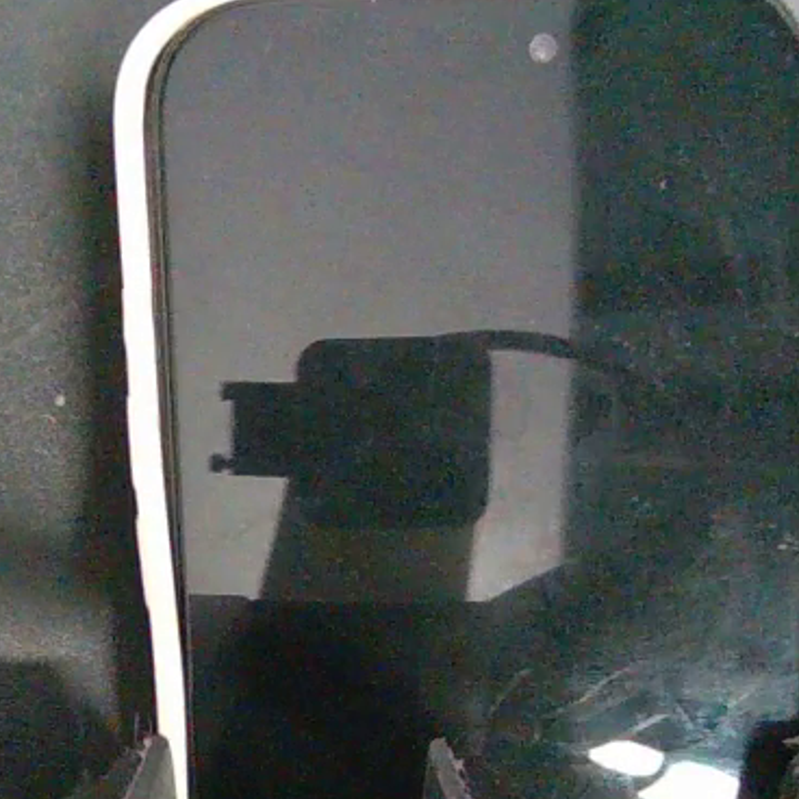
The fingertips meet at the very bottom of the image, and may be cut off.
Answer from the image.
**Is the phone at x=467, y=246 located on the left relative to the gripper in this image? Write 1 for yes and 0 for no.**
0

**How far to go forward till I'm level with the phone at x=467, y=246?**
2.4 centimetres

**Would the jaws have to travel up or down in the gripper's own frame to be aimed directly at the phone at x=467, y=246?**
up

